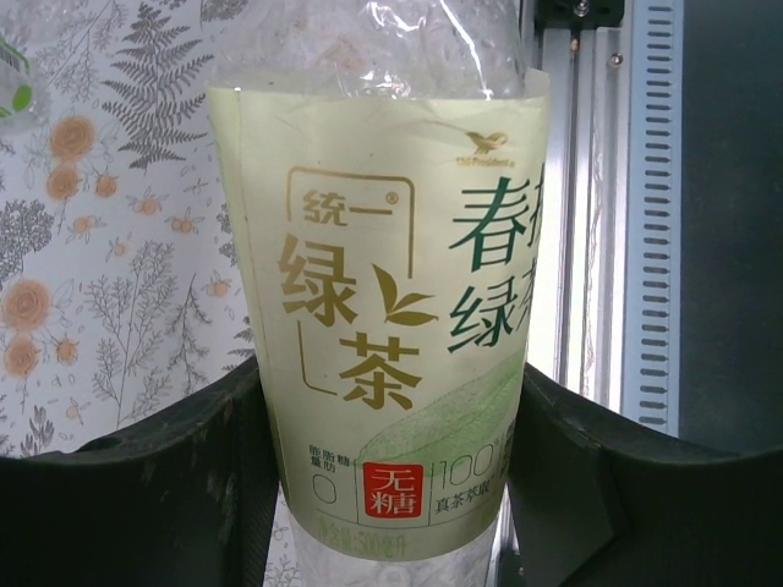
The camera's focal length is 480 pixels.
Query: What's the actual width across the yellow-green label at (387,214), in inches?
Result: 2.1 in.
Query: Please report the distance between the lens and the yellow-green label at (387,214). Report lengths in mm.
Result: 69 mm.
